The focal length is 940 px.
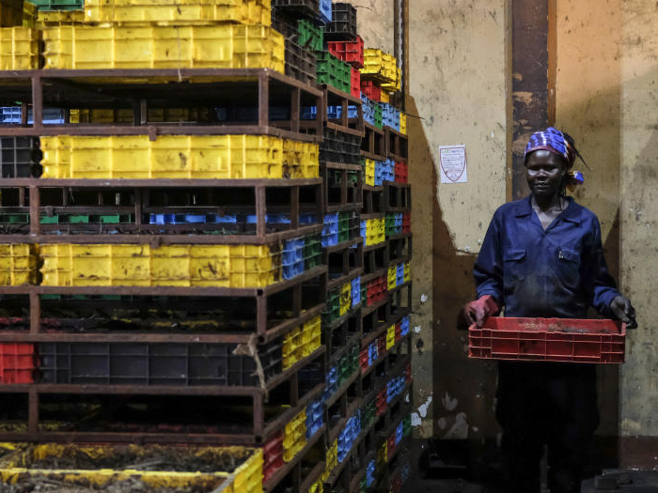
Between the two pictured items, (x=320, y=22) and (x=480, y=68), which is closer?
(x=320, y=22)

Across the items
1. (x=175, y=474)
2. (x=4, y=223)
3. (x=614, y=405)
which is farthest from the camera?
(x=614, y=405)

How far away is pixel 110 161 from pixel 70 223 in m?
2.43

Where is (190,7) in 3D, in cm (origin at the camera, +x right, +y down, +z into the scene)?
(-69, -119, 472)

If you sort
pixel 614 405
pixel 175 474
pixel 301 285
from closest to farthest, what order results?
pixel 175 474 < pixel 301 285 < pixel 614 405

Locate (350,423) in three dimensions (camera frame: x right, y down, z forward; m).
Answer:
(0.15, 1.25, 6.68)

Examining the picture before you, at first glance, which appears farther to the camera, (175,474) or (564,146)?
(564,146)

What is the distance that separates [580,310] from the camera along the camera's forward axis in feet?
20.2

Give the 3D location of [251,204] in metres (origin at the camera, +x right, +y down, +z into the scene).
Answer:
(-0.54, -0.29, 6.53)

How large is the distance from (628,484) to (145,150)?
6312mm

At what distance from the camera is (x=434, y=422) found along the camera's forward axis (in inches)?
386

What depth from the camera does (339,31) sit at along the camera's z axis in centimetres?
799

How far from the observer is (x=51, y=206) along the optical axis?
6.83 m

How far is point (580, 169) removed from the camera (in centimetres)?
933

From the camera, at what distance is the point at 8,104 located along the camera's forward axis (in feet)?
23.1

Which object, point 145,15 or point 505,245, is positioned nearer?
point 145,15

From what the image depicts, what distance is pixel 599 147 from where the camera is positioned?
9277 millimetres

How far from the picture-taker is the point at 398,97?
31.9 feet

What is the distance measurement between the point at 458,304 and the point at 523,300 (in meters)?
3.60

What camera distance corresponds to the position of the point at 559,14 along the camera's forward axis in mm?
9284

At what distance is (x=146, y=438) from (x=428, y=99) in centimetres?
589

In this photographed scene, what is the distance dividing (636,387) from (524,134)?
2768 mm

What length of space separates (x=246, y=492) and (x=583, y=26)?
658 centimetres
